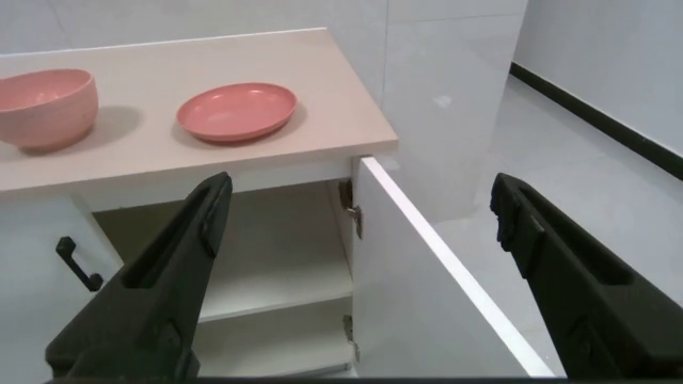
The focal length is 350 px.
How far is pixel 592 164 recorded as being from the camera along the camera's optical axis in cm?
157.1

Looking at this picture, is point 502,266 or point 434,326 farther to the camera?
point 502,266

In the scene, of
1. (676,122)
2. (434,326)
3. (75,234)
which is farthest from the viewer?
(676,122)

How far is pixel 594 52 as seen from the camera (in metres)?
1.70

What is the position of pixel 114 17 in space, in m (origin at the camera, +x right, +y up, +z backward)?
(-0.521, 0.410, -0.804)

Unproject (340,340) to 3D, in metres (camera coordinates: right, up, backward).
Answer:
(0.005, -0.372, -0.879)

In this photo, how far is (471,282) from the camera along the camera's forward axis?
0.30m

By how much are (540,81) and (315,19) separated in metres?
1.74

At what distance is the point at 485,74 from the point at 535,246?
1129mm

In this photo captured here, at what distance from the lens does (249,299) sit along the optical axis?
2.229ft

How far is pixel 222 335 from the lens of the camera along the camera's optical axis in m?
0.90

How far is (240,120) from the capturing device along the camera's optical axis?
50.8 centimetres

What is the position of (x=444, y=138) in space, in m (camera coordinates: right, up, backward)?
(0.373, 0.196, -1.228)

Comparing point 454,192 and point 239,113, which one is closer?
point 239,113

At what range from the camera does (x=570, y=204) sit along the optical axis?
1404mm

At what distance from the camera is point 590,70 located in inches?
68.52

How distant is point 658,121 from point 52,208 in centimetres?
207.6

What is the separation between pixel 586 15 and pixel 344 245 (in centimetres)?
183.2

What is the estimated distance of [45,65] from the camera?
757 millimetres

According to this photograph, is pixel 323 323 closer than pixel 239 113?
No

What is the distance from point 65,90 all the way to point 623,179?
1.91 metres

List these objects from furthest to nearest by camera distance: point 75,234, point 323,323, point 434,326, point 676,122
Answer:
point 676,122, point 323,323, point 75,234, point 434,326

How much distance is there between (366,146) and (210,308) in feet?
1.49
